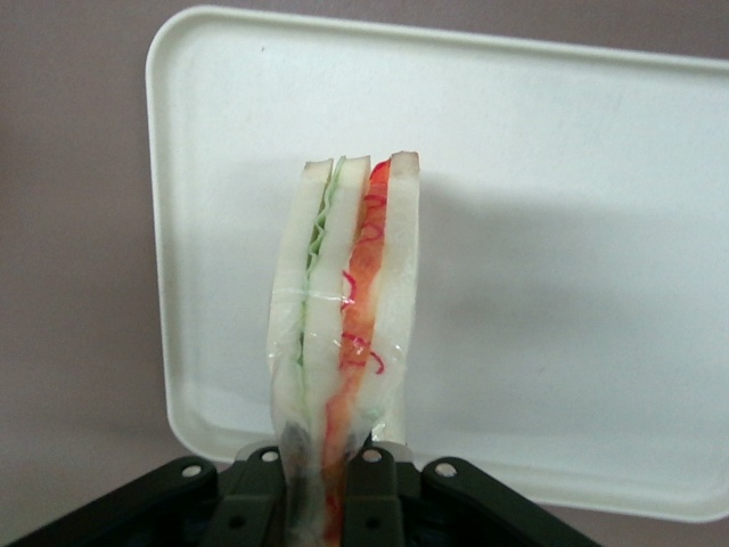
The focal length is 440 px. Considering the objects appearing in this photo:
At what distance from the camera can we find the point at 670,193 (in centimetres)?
22.9

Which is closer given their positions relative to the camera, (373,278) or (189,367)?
(373,278)

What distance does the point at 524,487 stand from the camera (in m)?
0.294

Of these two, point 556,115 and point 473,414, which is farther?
point 473,414

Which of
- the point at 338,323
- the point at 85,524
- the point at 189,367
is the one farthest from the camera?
the point at 189,367

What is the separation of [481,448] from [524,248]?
0.453 feet

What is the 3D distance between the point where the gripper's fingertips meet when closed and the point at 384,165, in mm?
100

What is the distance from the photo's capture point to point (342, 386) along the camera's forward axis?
0.415ft

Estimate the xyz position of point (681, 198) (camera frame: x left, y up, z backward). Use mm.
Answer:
(-164, 42, -230)

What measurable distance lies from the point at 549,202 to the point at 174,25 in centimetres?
20.7

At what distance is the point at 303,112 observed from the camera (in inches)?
8.93

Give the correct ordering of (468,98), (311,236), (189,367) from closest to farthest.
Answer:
(311,236), (468,98), (189,367)

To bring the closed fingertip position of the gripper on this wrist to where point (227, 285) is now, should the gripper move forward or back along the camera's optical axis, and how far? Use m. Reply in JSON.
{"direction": "forward", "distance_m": 0.100}

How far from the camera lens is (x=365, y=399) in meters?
0.127

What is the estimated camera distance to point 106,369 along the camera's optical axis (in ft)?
0.956

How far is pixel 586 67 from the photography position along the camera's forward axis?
8.34 inches

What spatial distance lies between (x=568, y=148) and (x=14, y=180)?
30.6cm

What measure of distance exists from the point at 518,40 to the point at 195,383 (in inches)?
10.63

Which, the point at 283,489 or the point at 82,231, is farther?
the point at 82,231

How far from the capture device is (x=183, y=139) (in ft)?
0.771

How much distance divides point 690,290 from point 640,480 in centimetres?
13.6

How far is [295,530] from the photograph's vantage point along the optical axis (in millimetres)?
111

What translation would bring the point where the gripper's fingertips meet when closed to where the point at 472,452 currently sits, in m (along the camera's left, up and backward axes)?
(-0.082, -0.063, -0.130)

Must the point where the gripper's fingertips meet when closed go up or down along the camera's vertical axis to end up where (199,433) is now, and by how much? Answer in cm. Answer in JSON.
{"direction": "down", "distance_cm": 5.1}

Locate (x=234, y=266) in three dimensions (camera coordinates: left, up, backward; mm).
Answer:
(78, 8, -258)

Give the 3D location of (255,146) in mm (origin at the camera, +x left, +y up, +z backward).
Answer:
(59, 71, -234)

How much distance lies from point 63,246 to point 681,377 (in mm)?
381
